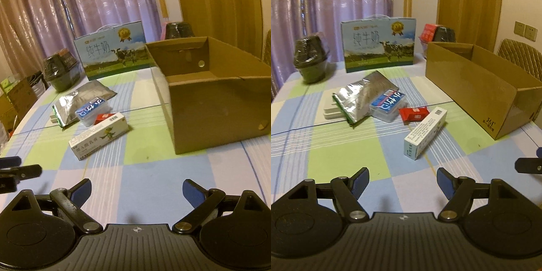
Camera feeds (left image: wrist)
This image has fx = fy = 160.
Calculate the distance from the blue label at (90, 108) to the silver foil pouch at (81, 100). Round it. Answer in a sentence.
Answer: That's roughly 6 cm.
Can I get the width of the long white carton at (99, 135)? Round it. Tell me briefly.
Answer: Just about 4 cm.
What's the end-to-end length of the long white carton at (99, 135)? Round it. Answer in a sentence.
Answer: I'd put the long white carton at (99, 135) at 12 cm.
